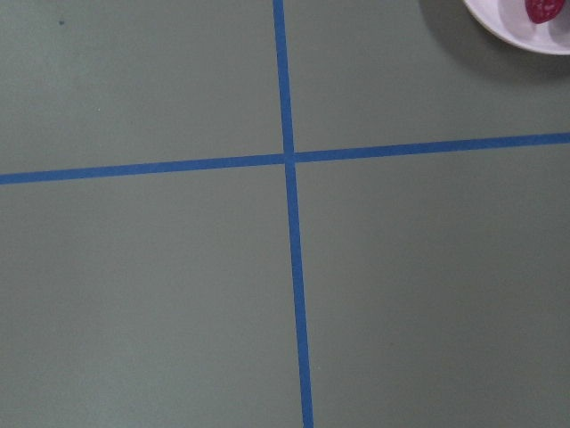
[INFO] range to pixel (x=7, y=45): 41.4 centimeters
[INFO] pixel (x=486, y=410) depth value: 38.7 centimeters
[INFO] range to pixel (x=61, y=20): 41.2 centimeters
